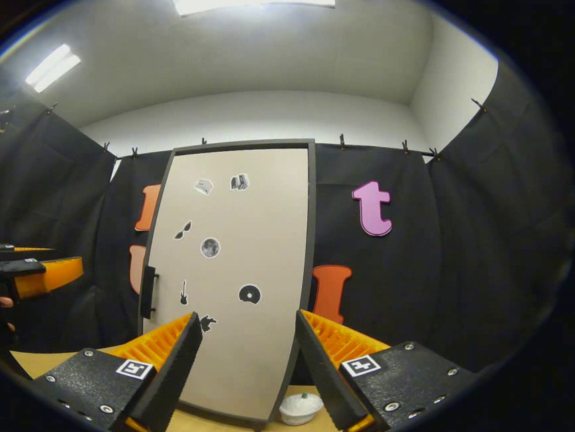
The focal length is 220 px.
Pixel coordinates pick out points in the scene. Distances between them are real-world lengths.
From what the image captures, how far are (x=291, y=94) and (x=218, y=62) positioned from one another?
2.790 ft

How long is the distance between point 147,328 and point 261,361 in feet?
1.02

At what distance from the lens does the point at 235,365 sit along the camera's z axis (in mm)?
355

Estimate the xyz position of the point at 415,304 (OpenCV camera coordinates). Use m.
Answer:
(0.673, 0.484, 0.844)

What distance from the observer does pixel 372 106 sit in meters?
1.96

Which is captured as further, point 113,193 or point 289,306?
point 113,193

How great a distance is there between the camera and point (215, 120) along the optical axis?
5.618 ft

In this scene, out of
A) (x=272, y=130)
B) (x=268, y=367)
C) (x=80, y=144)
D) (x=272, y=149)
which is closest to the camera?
(x=268, y=367)

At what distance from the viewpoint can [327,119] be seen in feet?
6.01

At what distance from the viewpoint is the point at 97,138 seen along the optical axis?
1.53m

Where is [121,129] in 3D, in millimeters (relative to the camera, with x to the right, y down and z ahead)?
(-1711, -1090, 1590)

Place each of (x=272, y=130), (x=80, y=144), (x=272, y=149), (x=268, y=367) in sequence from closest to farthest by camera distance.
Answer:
(x=268, y=367) → (x=272, y=149) → (x=80, y=144) → (x=272, y=130)

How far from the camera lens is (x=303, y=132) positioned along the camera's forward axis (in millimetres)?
1756

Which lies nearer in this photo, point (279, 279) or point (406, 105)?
point (279, 279)

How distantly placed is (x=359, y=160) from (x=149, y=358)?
1.22m

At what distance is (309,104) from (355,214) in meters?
1.56

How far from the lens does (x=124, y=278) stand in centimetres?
74.3

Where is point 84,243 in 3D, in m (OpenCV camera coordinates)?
(-1.034, 0.170, 0.715)

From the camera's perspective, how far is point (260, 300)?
0.40 meters

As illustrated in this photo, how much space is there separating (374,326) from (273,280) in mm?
755

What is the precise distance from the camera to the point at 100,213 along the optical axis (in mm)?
807

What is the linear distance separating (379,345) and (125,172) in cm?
131.0
